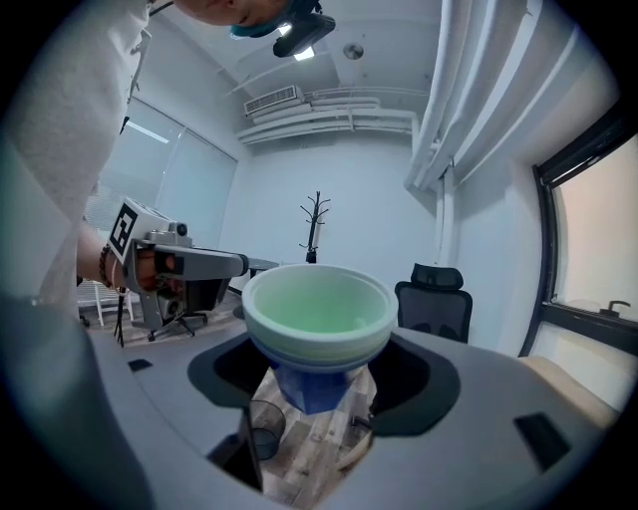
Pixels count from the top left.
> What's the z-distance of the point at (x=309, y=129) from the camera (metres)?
Along the camera's viewing axis, the point at (x=309, y=129) is 1.963 metres out.
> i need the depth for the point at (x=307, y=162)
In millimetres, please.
The point at (x=307, y=162) is at a depth of 2218 millimetres.
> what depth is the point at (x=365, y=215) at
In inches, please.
The distance from the camera to the point at (x=365, y=215) is 71.9 inches.
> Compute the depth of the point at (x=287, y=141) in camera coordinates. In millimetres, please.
Measured from the camera, the point at (x=287, y=141) is 2436 millimetres away.
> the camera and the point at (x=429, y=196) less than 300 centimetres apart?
Yes.
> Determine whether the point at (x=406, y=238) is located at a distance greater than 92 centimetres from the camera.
Yes.
